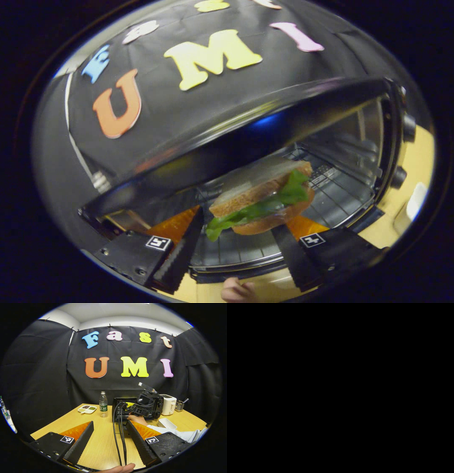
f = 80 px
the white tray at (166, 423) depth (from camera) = 0.321 meters
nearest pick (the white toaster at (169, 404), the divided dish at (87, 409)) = the white toaster
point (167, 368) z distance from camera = 0.768 meters
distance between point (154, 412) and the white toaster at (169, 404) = 0.158 meters
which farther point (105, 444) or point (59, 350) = point (59, 350)
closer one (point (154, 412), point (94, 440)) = point (94, 440)
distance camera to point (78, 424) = 0.386 meters
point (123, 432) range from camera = 0.332 meters
